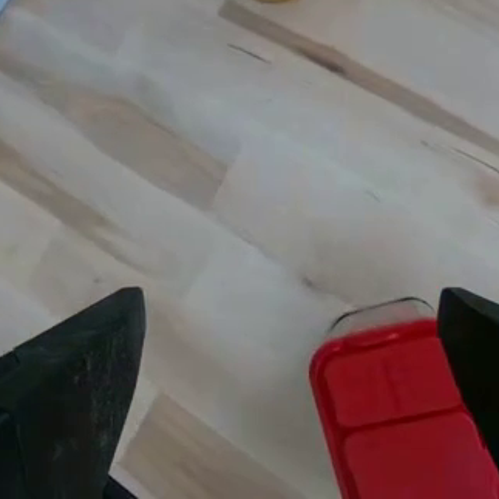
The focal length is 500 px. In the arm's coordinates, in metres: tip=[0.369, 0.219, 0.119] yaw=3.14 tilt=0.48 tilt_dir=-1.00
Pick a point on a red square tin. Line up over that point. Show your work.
Red square tin: at (400, 408)
Going straight down, the gripper lands at: (347, 274)
Gap right in the image ≈ 0.022 m
Gap up in the image ≈ -0.035 m
Image right, in the arm's axes = (cos(yaw), sin(yaw)) = (cos(3.14), sin(3.14)) = (-1.000, 0.002)
Image up, in the arm's axes = (-sin(yaw), cos(yaw)) = (-0.002, -1.000)
Move = gap right × image right + gap up × image up = 0.022 × (-1.000, 0.002) + (-0.035) × (-0.002, -1.000) = (-0.022, 0.035) m
Target = tip + move = (0.369, 0.219) + (-0.022, 0.035) = (0.347, 0.254) m
Length of the move = √((-0.022)² + 0.035²) = 0.041 m
Lined up before the move (within 0.02 m)? 0.041 ≥ 0.02, so no
